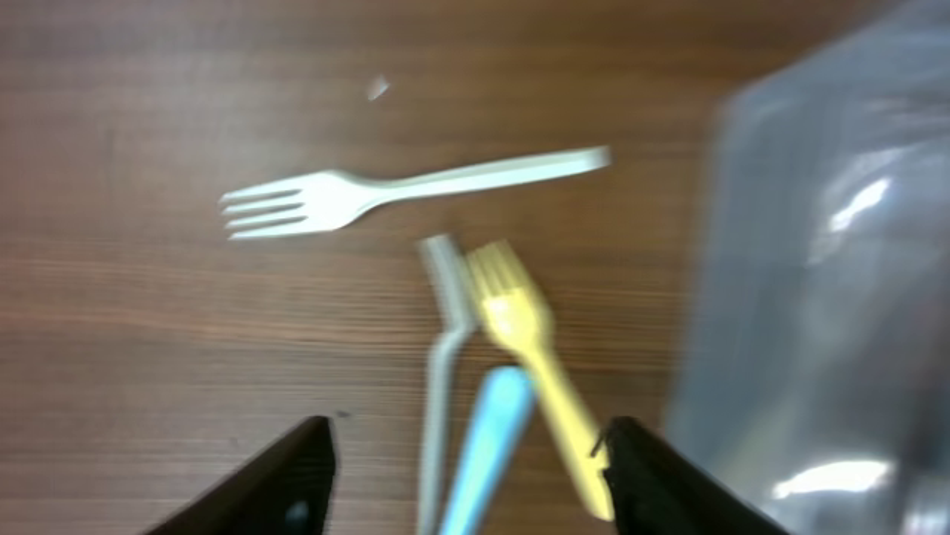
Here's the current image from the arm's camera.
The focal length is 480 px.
Between the yellow utensil seen at column 506, row 296 and the white fork seen at column 315, row 202, which has the larger pixel column number, counting from the image's left edge: the yellow utensil seen at column 506, row 296 or the white fork seen at column 315, row 202?
[A] the yellow utensil
[B] the white fork
[A] the yellow utensil
Scanning the photo from left to right, which object comes up first: the white fork seen at column 315, row 202 or the yellow utensil seen at column 506, row 296?
[A] the white fork
[B] the yellow utensil
[A] the white fork
